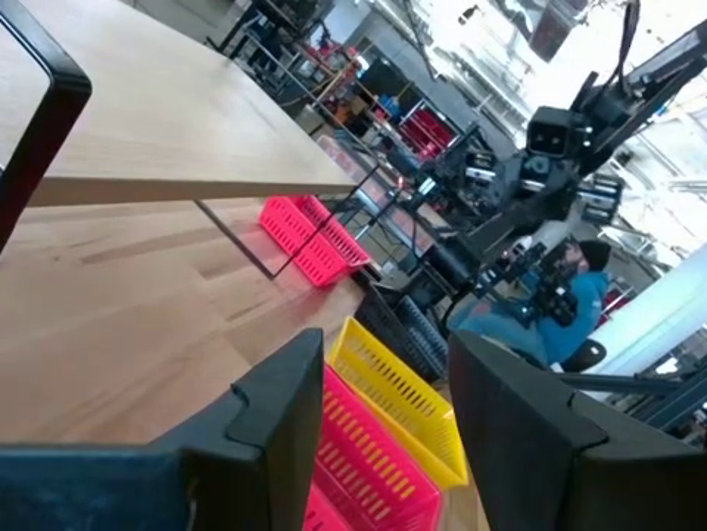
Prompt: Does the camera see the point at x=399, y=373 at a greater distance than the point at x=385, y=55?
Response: No

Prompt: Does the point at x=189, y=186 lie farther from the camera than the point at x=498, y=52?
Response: No

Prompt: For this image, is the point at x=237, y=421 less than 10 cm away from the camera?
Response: Yes

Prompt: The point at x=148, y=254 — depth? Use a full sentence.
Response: The range from the camera to the point at x=148, y=254 is 41.3 cm.

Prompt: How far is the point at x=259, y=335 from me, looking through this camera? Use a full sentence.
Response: The distance from the camera to the point at x=259, y=335 is 44.3 cm.

